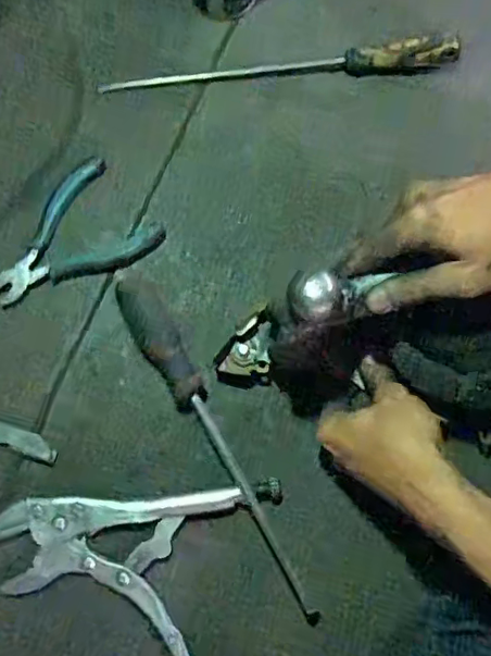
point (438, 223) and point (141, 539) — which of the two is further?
point (141, 539)

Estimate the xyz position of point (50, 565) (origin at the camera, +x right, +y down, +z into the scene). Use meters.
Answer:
(-0.154, 0.186, 0.483)

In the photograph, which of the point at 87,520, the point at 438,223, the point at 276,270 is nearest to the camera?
the point at 438,223

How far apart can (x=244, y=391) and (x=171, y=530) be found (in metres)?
0.125

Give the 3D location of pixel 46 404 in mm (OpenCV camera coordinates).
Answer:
(-168, 64, 511)

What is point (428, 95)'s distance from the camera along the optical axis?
592mm

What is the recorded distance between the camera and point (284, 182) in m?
0.565

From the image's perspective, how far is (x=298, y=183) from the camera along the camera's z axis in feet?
1.857

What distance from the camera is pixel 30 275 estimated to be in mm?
522

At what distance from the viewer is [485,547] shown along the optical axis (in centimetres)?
36.6

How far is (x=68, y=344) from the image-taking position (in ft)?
1.715

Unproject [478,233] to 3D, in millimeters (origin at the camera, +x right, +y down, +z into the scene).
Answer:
(142, -58, 377)

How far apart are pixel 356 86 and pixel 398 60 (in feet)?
0.141

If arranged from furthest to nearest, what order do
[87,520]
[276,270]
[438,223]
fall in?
[276,270] → [87,520] → [438,223]

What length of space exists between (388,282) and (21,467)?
0.323 meters

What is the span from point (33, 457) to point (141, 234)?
0.693ft

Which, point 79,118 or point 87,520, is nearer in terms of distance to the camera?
point 87,520

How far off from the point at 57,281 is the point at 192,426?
173 mm

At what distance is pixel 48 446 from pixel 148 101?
1.066 ft

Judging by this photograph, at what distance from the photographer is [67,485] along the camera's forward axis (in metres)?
0.493

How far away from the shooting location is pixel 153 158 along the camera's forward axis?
1.827ft

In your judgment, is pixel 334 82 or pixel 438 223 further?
pixel 334 82

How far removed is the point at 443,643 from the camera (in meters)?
0.421
